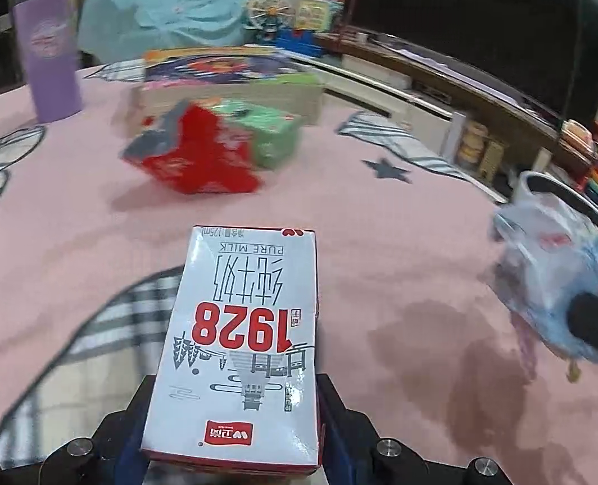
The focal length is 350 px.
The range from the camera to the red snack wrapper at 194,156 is 0.200m.
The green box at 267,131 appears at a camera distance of 0.247m.
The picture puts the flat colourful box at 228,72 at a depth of 0.325m.
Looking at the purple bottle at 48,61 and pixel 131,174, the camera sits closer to pixel 131,174.
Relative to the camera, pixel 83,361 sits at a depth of 0.124m.
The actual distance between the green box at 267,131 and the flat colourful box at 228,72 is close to 0.132m.
